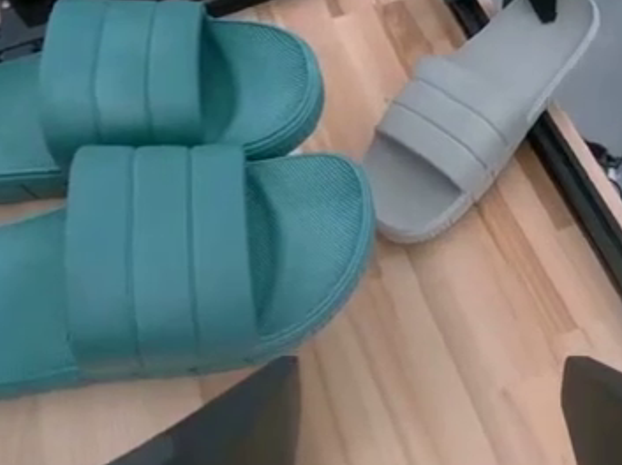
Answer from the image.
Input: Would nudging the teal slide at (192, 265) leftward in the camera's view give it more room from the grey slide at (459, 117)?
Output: Yes.
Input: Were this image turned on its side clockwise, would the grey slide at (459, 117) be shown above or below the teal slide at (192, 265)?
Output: Below.
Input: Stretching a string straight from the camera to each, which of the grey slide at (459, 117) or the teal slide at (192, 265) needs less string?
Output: The teal slide.
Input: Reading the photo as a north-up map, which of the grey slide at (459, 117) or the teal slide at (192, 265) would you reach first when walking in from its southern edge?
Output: The teal slide.
